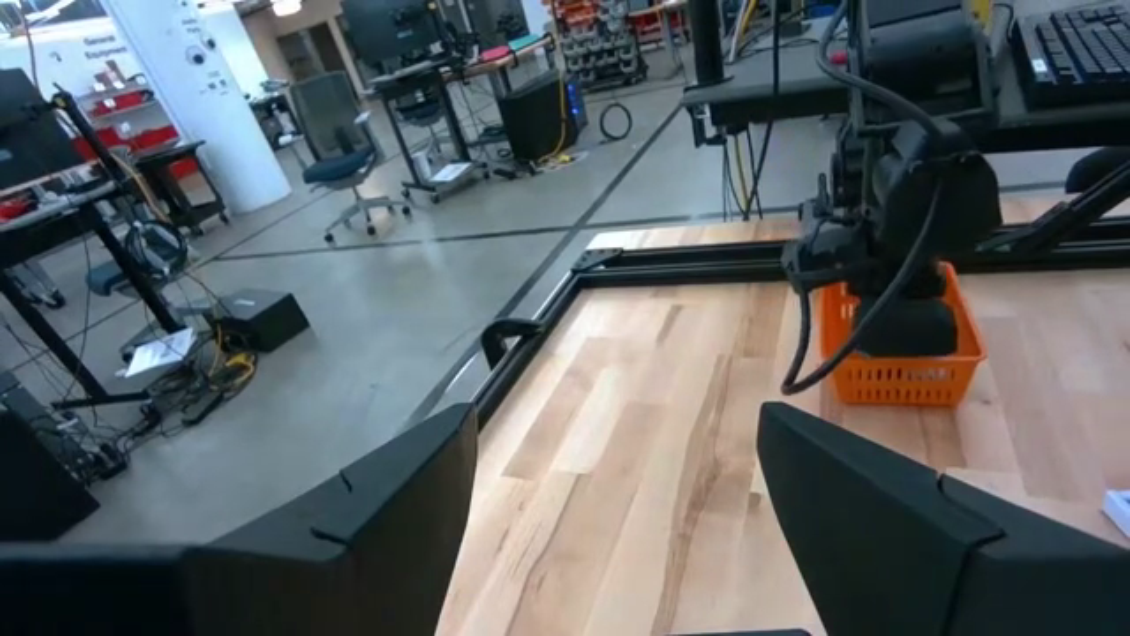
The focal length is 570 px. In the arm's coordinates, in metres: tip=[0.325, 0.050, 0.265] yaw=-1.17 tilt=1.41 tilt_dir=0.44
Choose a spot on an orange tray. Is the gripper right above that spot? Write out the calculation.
Orange tray: at (876, 380)
Spot straight below the gripper: below the image
Gap right in the image ≈ 0.179 m
Gap up in the image ≈ 0.292 m
Image right, in the arm's axes = (cos(yaw), sin(yaw)) = (cos(-1.17), sin(-1.17)) = (0.390, -0.921)
Image up, in the arm's axes = (-sin(yaw), cos(yaw)) = (0.921, 0.390)
Move = gap right · image right + gap up · image up = 0.179 · (0.390, -0.921) + 0.292 · (0.921, 0.390) = (0.339, -0.051) m
Target = tip + move = (0.325, 0.050) + (0.339, -0.051) = (0.664, -0.001) m
Distance to move = √(0.339² + (-0.051)²) = 0.343 m
Lined up (within 0.02 m)? 0.343 ≥ 0.02, so no
